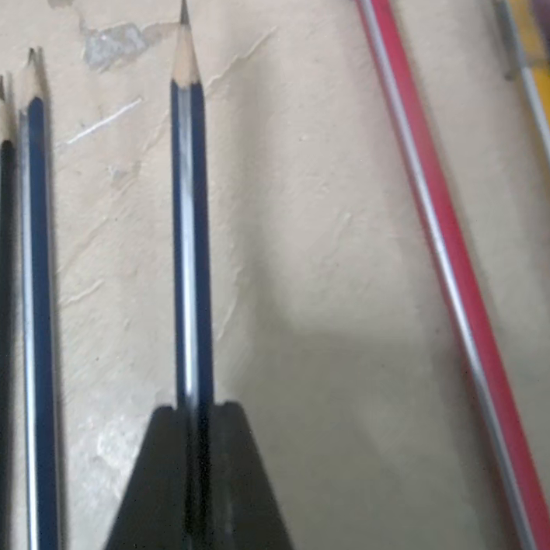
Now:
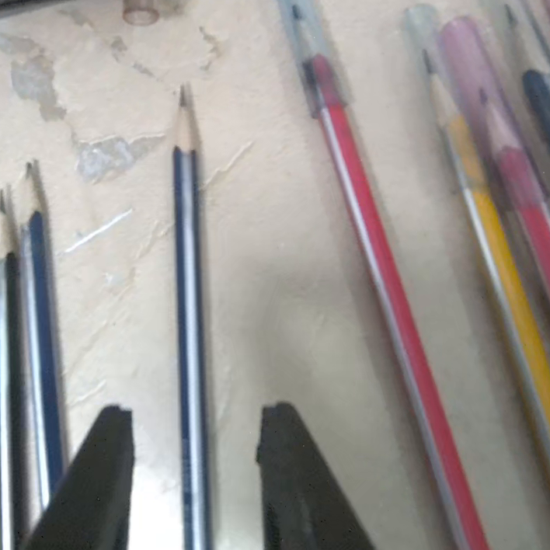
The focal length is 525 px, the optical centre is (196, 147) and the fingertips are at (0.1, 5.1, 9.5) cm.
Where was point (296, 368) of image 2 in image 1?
[315, 271]
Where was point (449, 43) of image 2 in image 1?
out of view
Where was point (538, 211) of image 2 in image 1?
out of view
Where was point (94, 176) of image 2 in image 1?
[101, 64]
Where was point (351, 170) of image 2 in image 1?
[390, 51]
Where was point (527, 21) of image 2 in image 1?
out of view
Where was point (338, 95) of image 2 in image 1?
out of view
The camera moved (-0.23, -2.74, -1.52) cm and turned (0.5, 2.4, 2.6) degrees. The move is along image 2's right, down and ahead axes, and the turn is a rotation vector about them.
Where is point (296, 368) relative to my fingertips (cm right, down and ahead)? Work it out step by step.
Same point in image 1: (315, 271)
Lens distortion: small
Corrected for the turn = (315, 271) rotated by (-0.5, -2.4, -2.6) degrees = (298, 270)
Parallax in y = 270 - 368 = -98 px
Pixels from centre = 270 - 147 = 123 px
Depth = (focal length * move down - pixels from centre * move ahead) / parallax = (525 * (-2.74) - 123 * (-1.52)) / (-98) = (-1438.5 - (-186.96)) / (-98) = -1251.54 / (-98) = 12.8 cm
Right of the camera ~ 2.4 cm
Down from the camera ~ 5.0 cm
From the fingertips = (right, down, depth) - fingertips = (2.4, 5.0, 12.8) - (0.1, 5.1, 9.5) = (2.3, -0.1, 3.3) cm
Between the fingers? no
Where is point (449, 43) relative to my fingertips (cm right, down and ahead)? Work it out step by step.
Same point in image 1: out of view, so can't triangulate
Depth by eye ~ 13.8 cm
Right of the camera = (x - centre x) * depth / focal length = (449 - 196) * 13.8 / 525 = 6.7 cm
Down from the camera = (y - centre y) * depth / focal length = (43 - 147) * 13.8 / 525 = -2.7 cm
From the fingertips = (right, down, depth) - fingertips = (6.7, -2.7, 13.8) - (0.1, 5.1, 9.5) = (6.6, -7.8, 4.3) cm
Between the fingers? no
